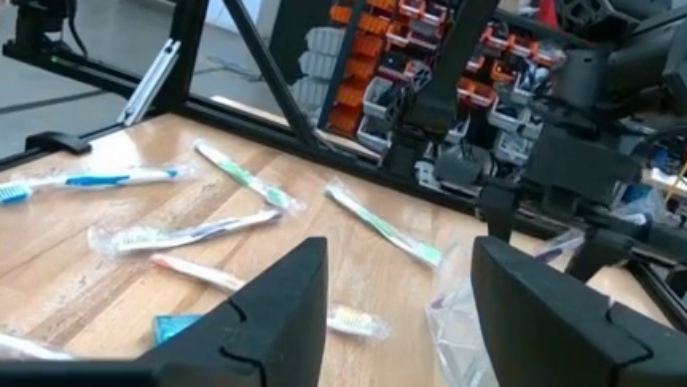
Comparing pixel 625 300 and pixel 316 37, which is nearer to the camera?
pixel 625 300

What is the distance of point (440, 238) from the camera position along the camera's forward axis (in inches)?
25.25

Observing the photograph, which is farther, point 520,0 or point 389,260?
point 520,0

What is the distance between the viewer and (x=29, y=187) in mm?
447

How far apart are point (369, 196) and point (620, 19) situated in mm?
404

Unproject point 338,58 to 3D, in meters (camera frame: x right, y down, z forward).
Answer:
(-0.023, -0.712, 2.673)

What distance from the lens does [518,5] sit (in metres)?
2.21

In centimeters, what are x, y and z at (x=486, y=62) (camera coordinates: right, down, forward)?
(63.4, -57.7, 223.4)

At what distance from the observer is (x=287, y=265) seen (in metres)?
0.09

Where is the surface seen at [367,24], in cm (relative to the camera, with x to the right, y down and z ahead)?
(12.3, -85.8, 257.0)

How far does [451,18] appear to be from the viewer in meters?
0.64

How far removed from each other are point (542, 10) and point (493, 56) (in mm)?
303

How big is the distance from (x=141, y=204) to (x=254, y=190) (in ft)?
0.47

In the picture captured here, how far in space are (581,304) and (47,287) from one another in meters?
0.36

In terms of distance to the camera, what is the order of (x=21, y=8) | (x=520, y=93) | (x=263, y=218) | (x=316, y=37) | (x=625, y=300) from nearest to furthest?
(x=263, y=218)
(x=625, y=300)
(x=21, y=8)
(x=520, y=93)
(x=316, y=37)

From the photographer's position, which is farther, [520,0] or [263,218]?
[520,0]

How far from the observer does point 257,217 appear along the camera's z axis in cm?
52.8

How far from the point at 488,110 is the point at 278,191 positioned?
1849 millimetres

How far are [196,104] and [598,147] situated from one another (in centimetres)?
61.3

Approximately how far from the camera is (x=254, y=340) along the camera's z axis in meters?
0.06

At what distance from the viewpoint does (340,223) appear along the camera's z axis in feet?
1.92

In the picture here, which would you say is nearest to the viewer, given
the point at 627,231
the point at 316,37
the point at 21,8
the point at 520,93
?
the point at 627,231

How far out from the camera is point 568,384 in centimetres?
6.9
